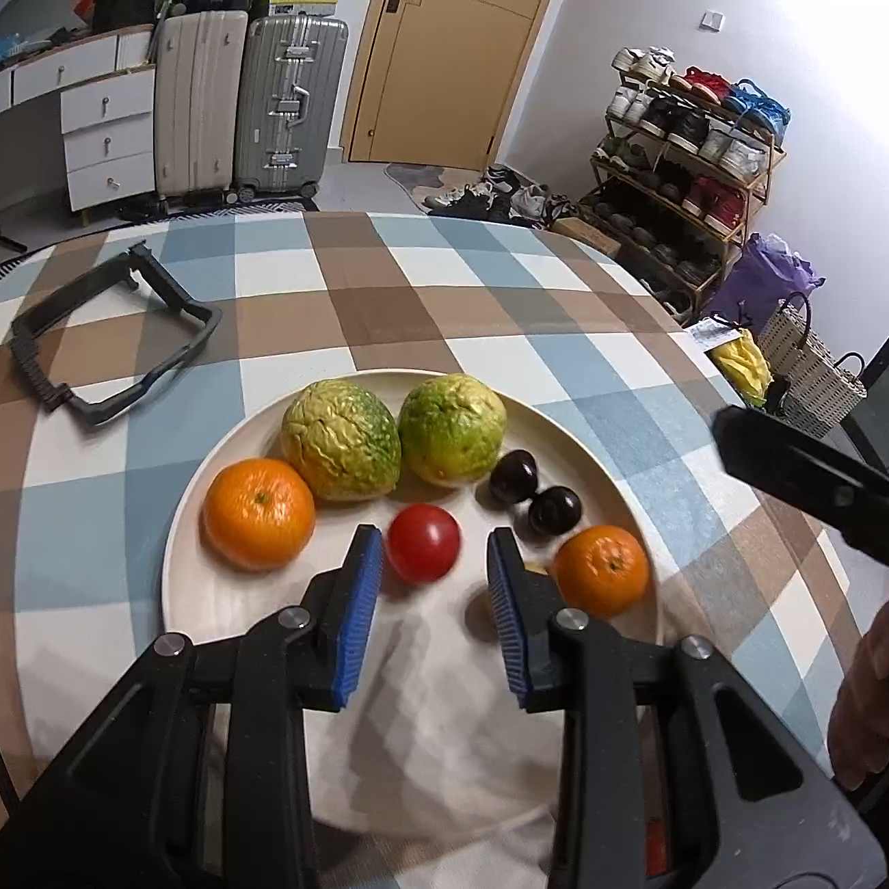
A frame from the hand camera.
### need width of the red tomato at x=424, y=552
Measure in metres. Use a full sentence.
Side to side, the width of the red tomato at x=424, y=552 is about 0.029m.

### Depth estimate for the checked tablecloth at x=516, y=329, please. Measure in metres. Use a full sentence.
The photo places the checked tablecloth at x=516, y=329 at a depth of 0.301m.

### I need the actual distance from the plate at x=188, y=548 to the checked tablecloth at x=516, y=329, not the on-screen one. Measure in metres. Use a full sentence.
Going straight from the plate at x=188, y=548 to the checked tablecloth at x=516, y=329 covers 0.256m.

